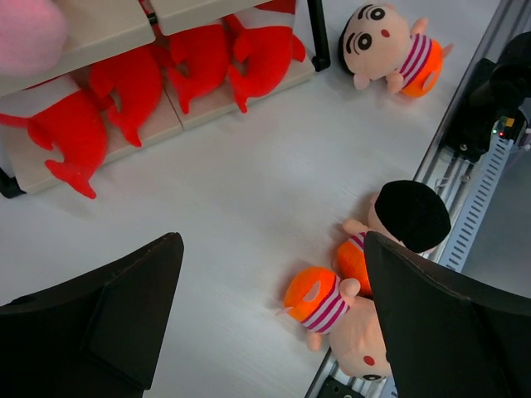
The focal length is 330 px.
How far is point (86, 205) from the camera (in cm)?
45.8
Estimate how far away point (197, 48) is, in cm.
44.0
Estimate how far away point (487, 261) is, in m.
0.52
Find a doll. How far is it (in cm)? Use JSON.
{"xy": [378, 46], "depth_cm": 46.7}
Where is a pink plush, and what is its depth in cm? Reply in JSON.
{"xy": [34, 28], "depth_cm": 20.8}
